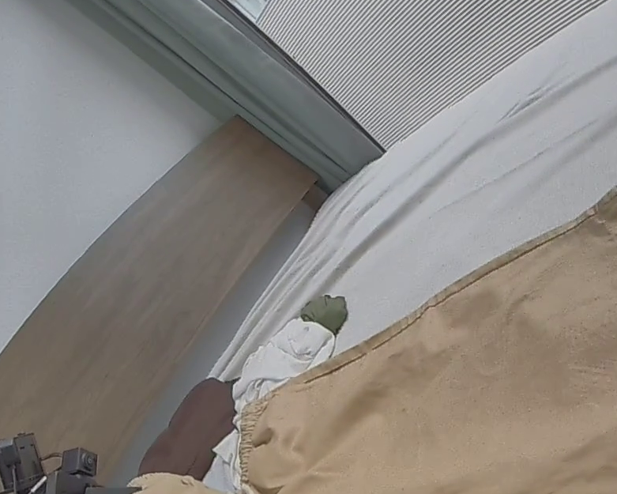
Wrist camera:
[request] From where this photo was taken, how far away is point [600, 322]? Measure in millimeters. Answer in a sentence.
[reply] From the viewpoint of this photo, point [600, 322] is 190mm away.
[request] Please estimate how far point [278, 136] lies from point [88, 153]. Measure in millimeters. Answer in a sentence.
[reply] Measured point to point, point [278, 136] and point [88, 153] are 638mm apart.
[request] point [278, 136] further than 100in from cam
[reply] No.
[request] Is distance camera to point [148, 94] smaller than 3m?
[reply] Yes.
